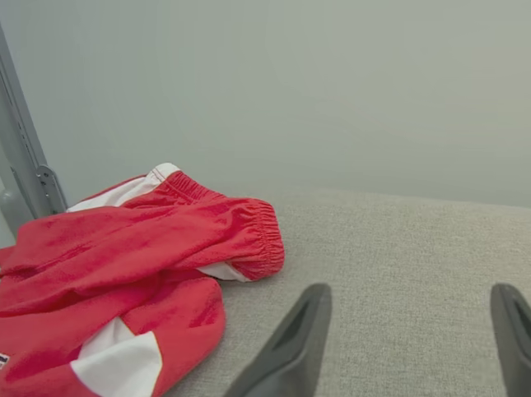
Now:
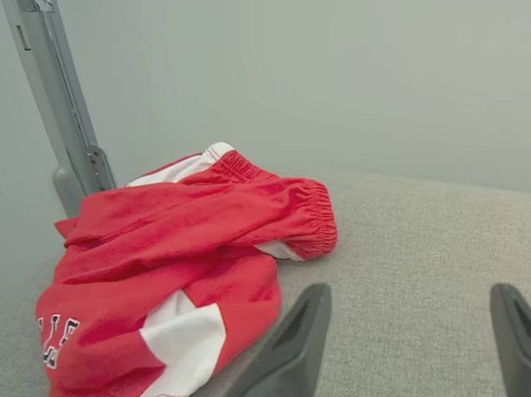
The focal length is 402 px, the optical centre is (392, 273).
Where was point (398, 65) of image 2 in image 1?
[353, 79]
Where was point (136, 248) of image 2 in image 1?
[72, 276]
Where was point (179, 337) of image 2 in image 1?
[114, 367]
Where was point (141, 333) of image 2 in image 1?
[72, 365]
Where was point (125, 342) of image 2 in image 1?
[56, 375]
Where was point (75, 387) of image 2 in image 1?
out of view
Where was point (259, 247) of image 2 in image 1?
[203, 270]
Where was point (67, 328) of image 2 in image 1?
out of view
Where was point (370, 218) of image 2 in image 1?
[321, 234]
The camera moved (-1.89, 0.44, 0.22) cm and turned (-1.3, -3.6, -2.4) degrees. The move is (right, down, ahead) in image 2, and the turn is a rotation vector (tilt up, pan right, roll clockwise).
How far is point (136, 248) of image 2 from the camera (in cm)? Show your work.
Match in image 1: (72, 276)
Lens distortion: too large to triangulate
Estimated depth ≈ 25.3 cm
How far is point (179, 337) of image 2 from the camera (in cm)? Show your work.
Match in image 1: (114, 367)
Lens distortion: too large to triangulate
Estimated depth ≈ 19.9 cm
